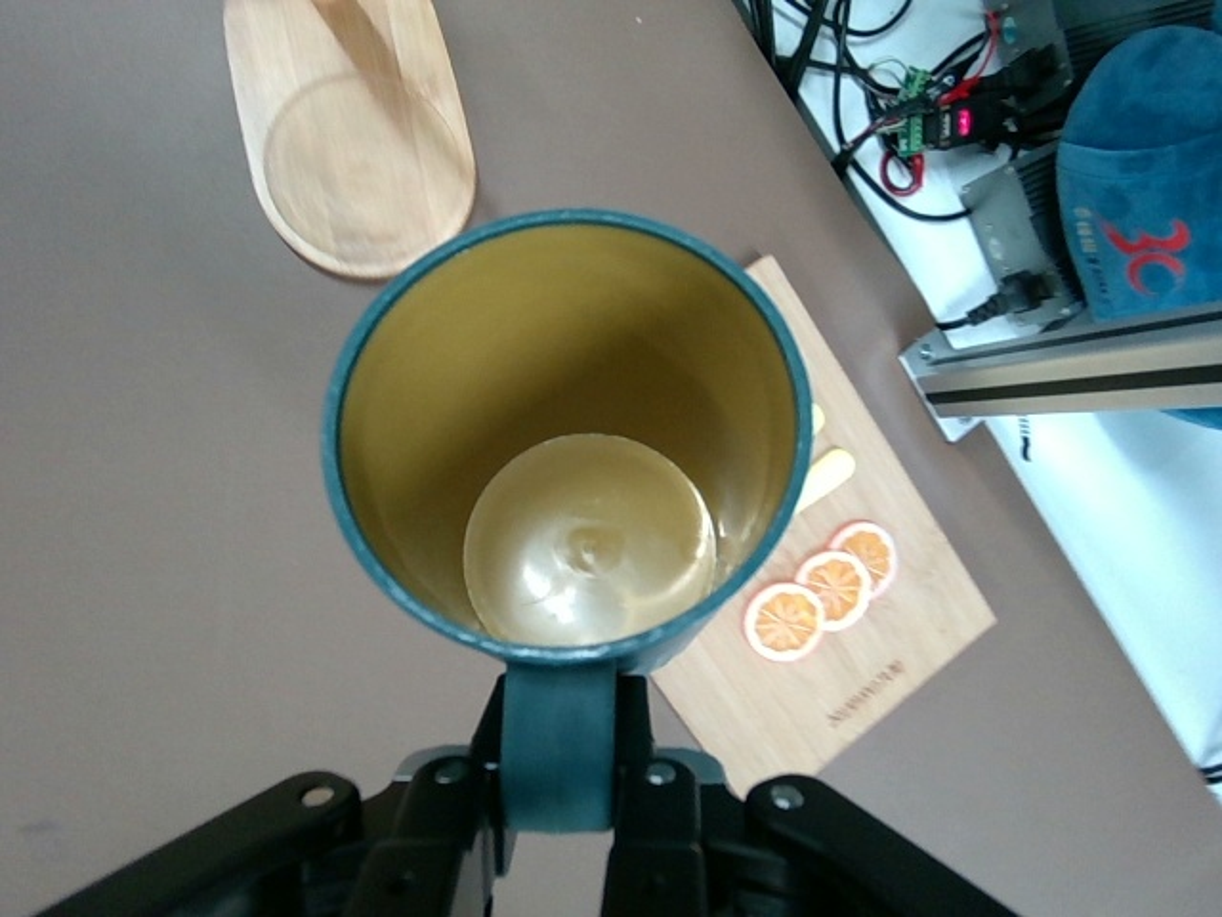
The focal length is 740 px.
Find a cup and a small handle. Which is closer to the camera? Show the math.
Cup: pixel (554, 323), depth ≈ 15.3 cm
Small handle: pixel (558, 725), depth ≈ 12.2 cm
Depths: 12.2 < 15.3
Answer: small handle
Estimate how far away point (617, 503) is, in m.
0.189
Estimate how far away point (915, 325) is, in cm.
55.7
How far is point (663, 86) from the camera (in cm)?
51.6
